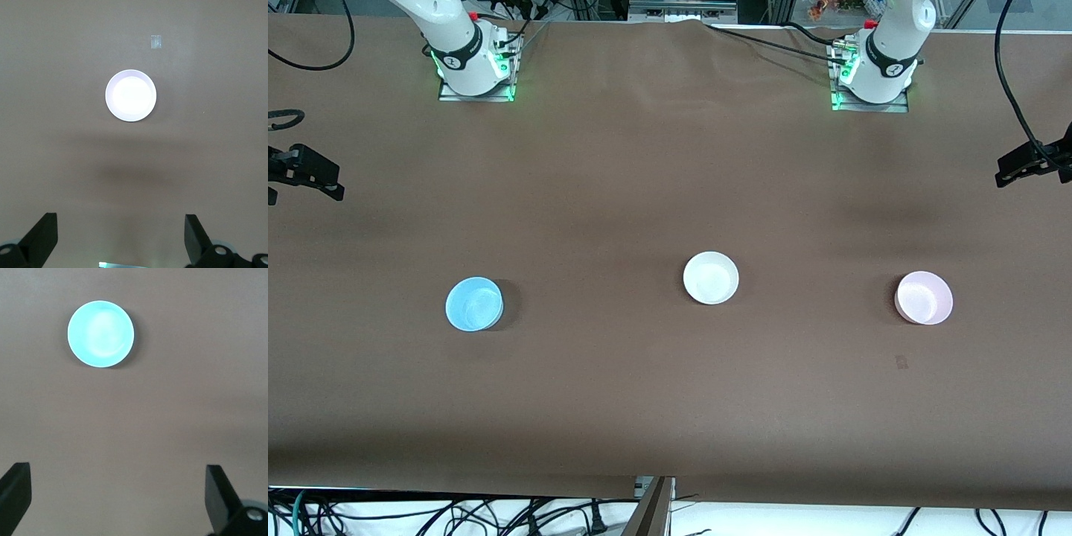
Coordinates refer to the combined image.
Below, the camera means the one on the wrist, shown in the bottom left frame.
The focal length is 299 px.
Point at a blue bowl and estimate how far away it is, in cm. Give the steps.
Location: (101, 333)
Edge pixels: (77, 310), (124, 357)
Size in the image = √((124 − 77)² + (357 − 310)²) = 66 px
Physical size ≈ 12.3 cm
Depth = focal length × physical size ÷ size in the image = 299 × 12.3 ÷ 66 = 55.7 cm
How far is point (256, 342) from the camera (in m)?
0.576
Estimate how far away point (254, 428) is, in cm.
59.9
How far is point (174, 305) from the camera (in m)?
0.570
